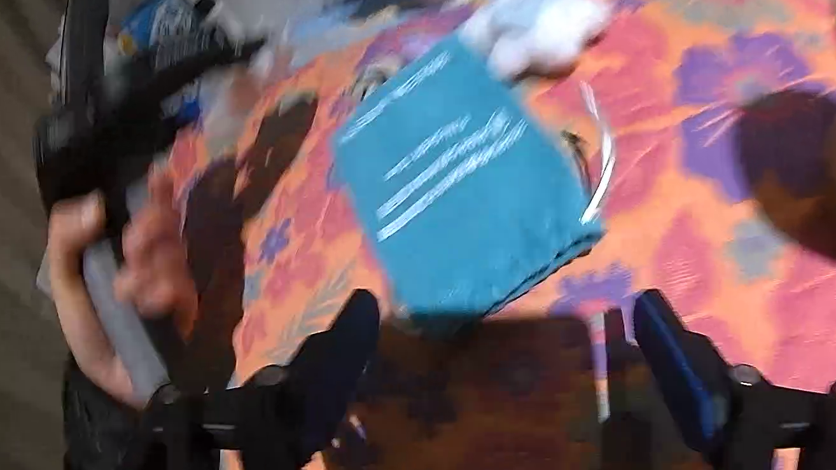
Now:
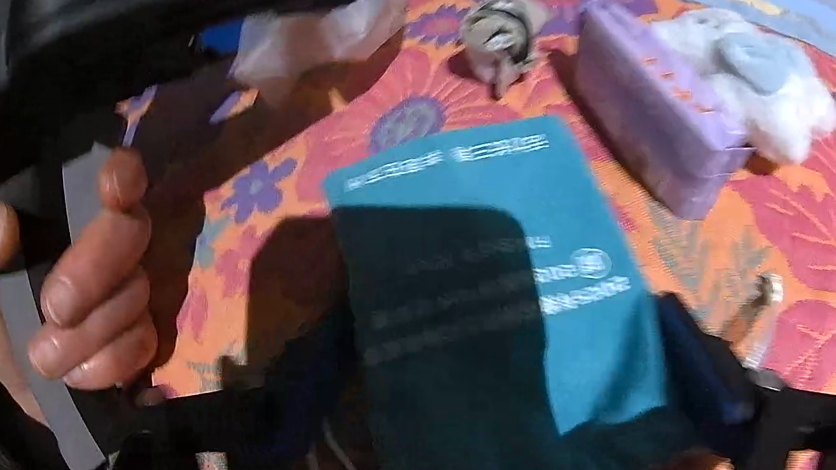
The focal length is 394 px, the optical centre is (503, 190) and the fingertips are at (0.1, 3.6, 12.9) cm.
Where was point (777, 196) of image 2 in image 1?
[581, 84]
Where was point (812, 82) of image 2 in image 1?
[567, 1]
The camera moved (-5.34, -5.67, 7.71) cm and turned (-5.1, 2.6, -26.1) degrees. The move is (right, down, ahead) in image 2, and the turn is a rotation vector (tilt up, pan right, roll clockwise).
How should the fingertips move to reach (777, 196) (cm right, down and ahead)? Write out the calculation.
In image 1: (581, 84)
Lens distortion: too large to triangulate
Depth by eye ≈ 13.3 cm
Right of the camera ≈ 11.2 cm
Down from the camera ≈ 0.2 cm
Offset = (right, down, depth) - fingertips = (11.2, 0.2, 13.3) - (0.1, 3.6, 12.9) = (11.1, -3.4, 0.4) cm
Between the fingers? no
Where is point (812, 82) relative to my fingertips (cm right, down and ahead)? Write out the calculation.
In image 1: (567, 1)
Lens distortion: too large to triangulate
Depth by eye ≈ 12.5 cm
Right of the camera ≈ 13.2 cm
Down from the camera ≈ -4.6 cm
Offset = (right, down, depth) - fingertips = (13.2, -4.6, 12.5) - (0.1, 3.6, 12.9) = (13.1, -8.2, -0.4) cm
Between the fingers? no
